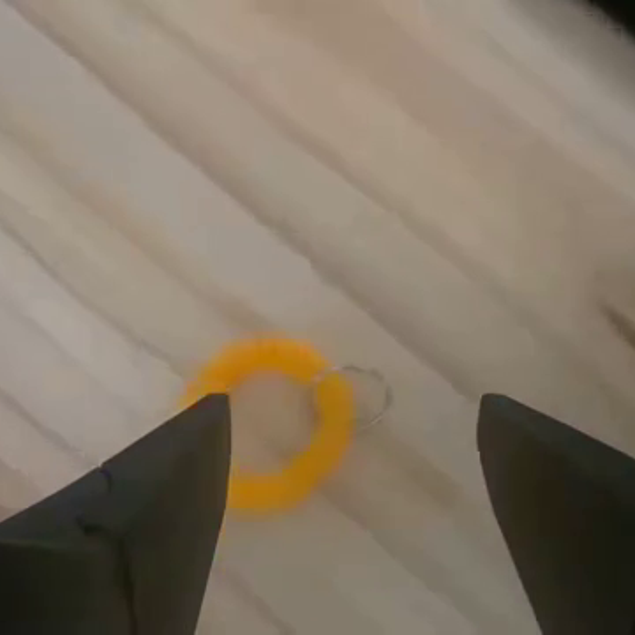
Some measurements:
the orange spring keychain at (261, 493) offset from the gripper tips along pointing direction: 0.050m
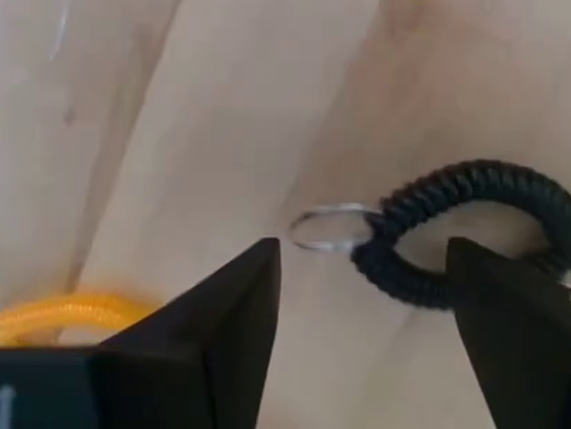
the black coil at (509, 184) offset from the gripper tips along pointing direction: 0.018m
